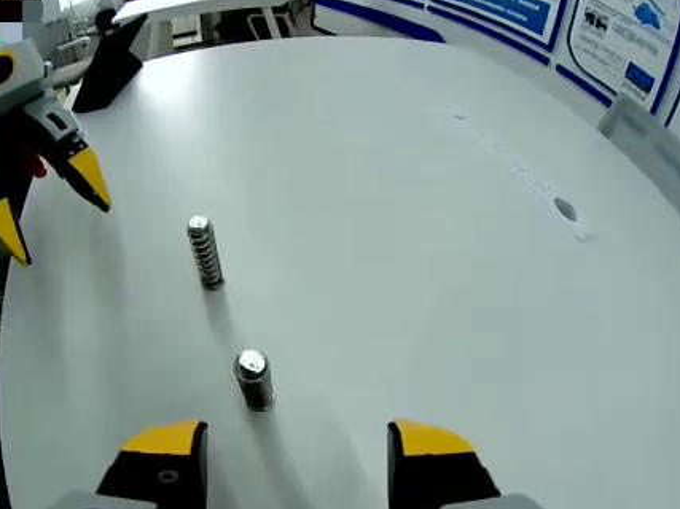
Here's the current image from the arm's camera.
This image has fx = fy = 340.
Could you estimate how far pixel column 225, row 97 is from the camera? 0.417 m
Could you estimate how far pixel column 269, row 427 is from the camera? 0.165 m
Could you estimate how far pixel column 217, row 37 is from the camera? 2.062 m
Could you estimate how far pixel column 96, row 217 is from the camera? 0.246 m
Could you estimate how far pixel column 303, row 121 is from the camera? 0.383 m
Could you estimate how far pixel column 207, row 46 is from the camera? 2.835 m
